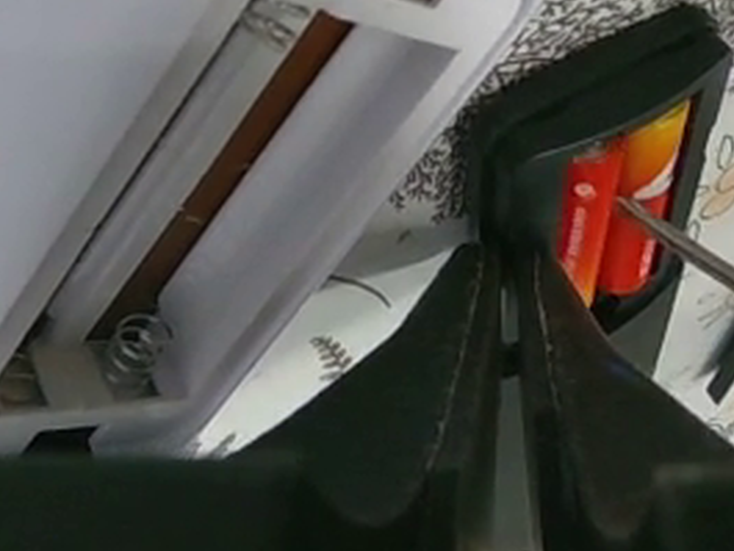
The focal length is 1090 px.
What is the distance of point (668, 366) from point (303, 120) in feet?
0.574

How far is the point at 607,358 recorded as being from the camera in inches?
3.93

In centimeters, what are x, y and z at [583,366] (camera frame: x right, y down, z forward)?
(2.0, 0.8, 9.9)

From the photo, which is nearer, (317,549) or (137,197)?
(317,549)

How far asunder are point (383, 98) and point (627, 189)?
6.1 cm

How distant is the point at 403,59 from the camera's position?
0.090 metres

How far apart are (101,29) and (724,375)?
0.227 meters

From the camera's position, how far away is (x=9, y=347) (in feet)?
0.295

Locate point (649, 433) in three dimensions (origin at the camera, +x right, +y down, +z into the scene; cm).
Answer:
(2.2, 1.2, 8.3)

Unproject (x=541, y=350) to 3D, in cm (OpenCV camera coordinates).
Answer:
(1.7, 0.7, 10.7)

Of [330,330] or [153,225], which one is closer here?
[153,225]

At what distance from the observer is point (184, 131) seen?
91 millimetres

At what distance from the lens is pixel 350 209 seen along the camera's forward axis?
9.8 cm

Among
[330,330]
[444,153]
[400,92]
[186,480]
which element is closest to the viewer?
[186,480]

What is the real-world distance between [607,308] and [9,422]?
0.098 m

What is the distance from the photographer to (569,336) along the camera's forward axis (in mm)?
107

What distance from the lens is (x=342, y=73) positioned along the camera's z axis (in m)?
0.093

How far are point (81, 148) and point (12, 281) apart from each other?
0.042 feet

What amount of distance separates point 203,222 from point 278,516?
2.59 inches

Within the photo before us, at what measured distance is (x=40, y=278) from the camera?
84 mm

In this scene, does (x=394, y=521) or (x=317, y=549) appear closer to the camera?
(x=317, y=549)

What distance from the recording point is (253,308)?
0.346 feet

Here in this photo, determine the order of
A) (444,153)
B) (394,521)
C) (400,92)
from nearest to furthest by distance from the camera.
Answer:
(394,521) → (400,92) → (444,153)
